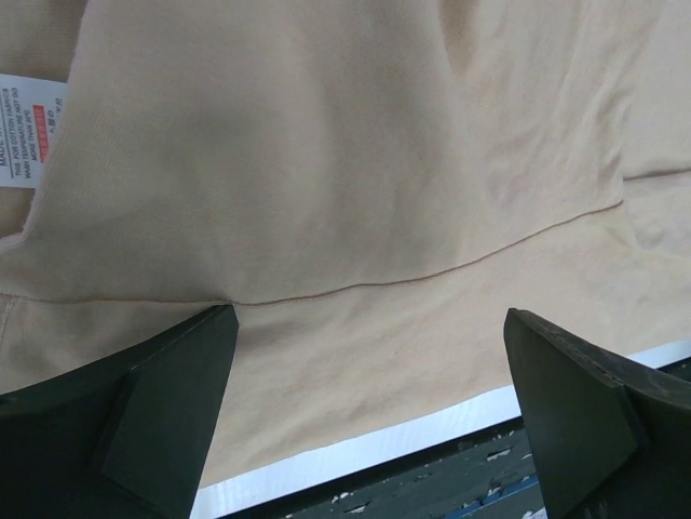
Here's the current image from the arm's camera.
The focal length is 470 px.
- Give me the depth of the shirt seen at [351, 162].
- 14.6 cm or so.
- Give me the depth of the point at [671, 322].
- 28.5 cm or so.
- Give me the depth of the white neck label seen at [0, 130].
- 11.0 cm or so.
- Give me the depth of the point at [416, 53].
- 13.5 cm or so.
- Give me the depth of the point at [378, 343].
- 18.8 cm or so.
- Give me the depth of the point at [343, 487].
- 23.1 cm or so.
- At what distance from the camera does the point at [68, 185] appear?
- It's roughly 11.6 cm from the lens.
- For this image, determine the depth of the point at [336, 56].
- 12.9 cm or so.
